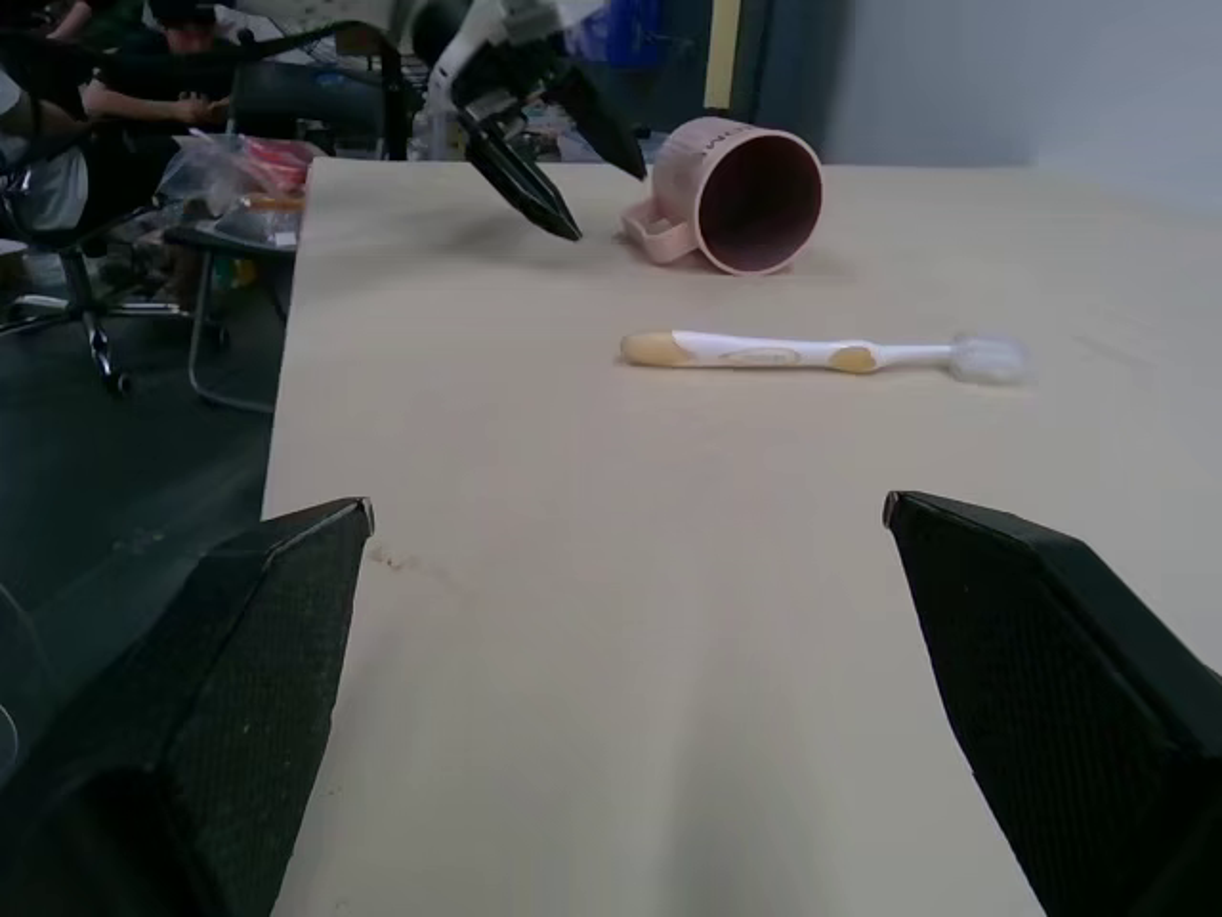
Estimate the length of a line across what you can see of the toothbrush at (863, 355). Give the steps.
True size ≈ 18.0 cm
Edges: (621, 343), (1025, 363)
Apparent size = √((1025 - 621)² + (363 - 343)²) = 404 px
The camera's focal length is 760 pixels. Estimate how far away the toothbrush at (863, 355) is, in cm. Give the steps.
Distance = focal length × true size / apparent size = 760 × 18.0 / 404 = 33.9 cm
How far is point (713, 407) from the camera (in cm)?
30.0
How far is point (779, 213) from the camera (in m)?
0.453
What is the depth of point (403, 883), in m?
0.135
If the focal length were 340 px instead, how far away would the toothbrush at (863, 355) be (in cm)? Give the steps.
Distance = focal length × true size / apparent size = 340 × 18.0 / 404 = 15.1 cm
